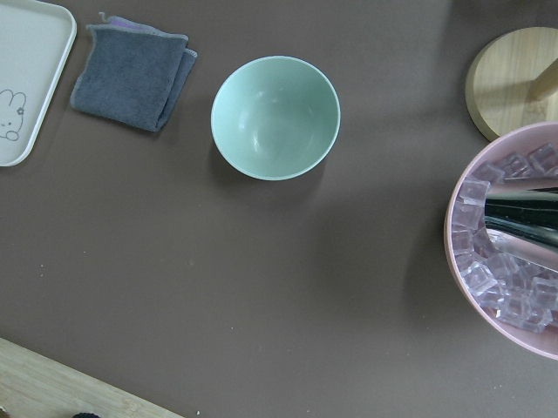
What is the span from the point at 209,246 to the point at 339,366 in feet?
0.629

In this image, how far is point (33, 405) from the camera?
1.438 ft

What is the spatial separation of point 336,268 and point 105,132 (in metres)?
0.325

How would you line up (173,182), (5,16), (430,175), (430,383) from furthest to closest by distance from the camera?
(5,16), (173,182), (430,175), (430,383)

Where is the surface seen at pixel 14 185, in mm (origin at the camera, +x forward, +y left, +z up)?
(500, 331, 27)

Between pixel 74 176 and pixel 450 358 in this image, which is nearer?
pixel 450 358

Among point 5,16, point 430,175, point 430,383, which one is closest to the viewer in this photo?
point 430,383

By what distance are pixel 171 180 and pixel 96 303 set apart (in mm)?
165

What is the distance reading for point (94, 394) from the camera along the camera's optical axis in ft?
1.417

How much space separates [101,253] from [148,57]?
0.245m

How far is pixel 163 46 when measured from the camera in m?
0.496

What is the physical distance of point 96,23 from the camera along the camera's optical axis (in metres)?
0.524

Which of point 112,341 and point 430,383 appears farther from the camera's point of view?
point 112,341

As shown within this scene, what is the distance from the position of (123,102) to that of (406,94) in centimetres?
33.6

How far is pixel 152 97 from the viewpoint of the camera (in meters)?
0.486

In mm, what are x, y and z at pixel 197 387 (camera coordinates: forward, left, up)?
(436, 89, -194)

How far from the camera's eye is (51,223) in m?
0.487

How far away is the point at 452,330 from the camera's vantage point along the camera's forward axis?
1.364ft

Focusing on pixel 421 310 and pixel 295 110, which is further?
pixel 295 110

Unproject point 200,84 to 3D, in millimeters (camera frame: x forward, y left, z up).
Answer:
(494, 97, 152)

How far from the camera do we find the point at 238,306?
1.460 ft

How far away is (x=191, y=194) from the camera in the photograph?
47.2 centimetres

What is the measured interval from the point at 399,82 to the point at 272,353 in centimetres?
33.7
